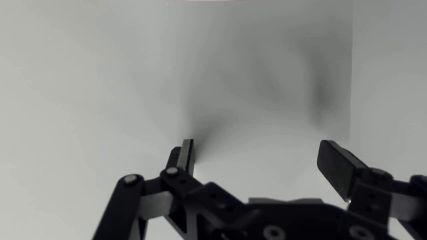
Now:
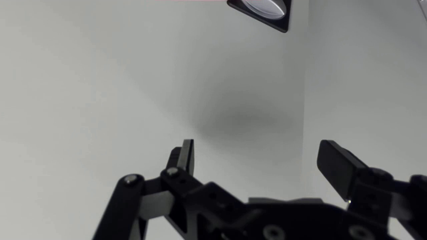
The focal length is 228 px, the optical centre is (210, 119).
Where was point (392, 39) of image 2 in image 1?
out of view
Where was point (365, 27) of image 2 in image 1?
out of view
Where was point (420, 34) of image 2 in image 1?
out of view
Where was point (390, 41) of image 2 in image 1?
out of view
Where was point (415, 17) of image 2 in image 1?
out of view
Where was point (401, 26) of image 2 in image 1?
out of view
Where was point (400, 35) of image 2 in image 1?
out of view
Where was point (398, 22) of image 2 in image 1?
out of view
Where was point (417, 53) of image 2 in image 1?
out of view
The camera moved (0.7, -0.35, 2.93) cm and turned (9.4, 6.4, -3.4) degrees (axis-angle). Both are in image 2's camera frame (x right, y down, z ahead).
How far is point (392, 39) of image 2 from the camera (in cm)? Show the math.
Same point in image 1: out of view, so can't triangulate
Estimated depth ≈ 65.4 cm
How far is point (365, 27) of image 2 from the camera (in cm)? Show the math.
Same point in image 1: out of view, so can't triangulate
Estimated depth ≈ 60.9 cm
